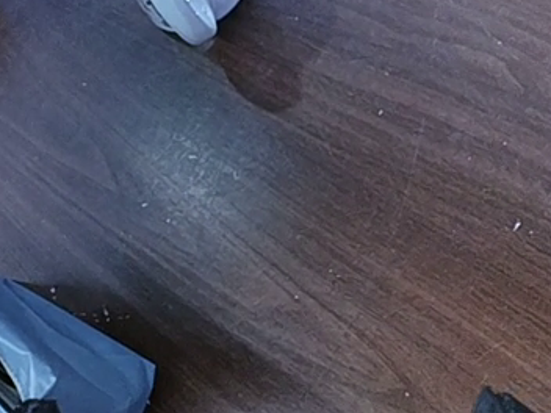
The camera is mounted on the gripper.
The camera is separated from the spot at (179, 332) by 30.7 centimetres.
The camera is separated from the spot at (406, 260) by 28.3 centimetres.
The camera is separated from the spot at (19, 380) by 22.4 centimetres.
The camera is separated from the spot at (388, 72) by 32.2 centimetres.
